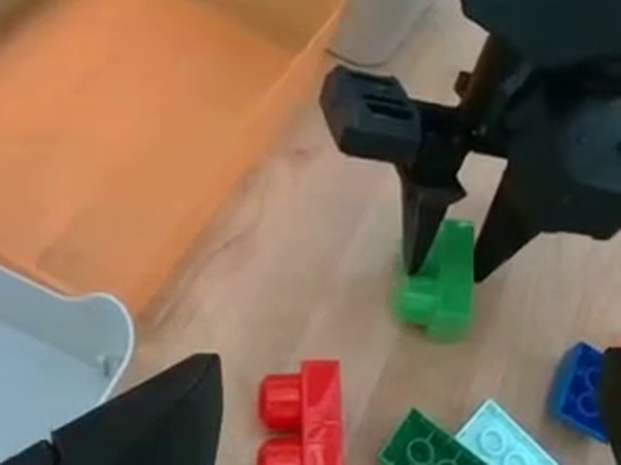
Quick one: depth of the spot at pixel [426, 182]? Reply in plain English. Roughly 313 mm from the viewpoint.
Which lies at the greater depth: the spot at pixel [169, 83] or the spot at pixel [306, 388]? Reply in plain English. The spot at pixel [169, 83] sits farther back.
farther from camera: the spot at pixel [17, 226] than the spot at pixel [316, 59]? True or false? false
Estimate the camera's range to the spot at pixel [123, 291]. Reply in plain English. Estimated at 357 mm.
